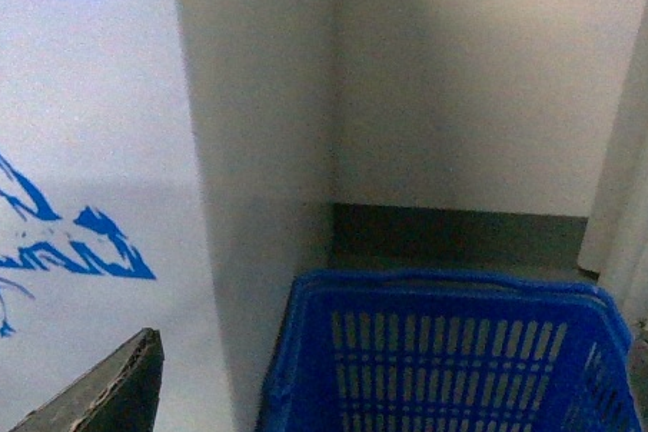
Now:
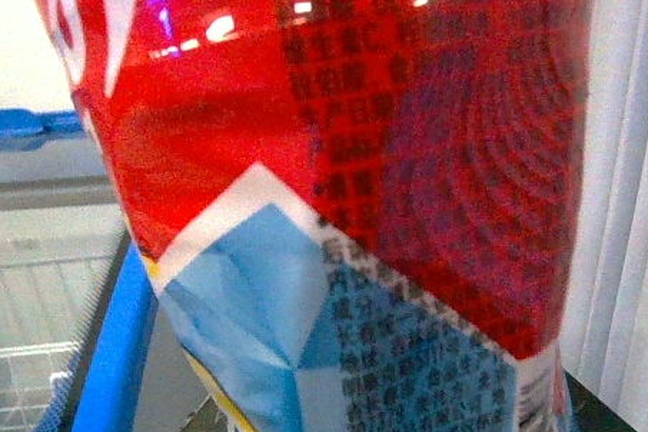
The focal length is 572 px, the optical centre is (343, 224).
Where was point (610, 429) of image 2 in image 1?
on the gripper
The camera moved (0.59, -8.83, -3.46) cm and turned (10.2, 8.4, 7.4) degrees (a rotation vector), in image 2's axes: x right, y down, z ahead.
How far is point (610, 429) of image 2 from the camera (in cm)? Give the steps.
In image 1: it moves with the camera, so can't triangulate
Depth ≈ 7.5 cm
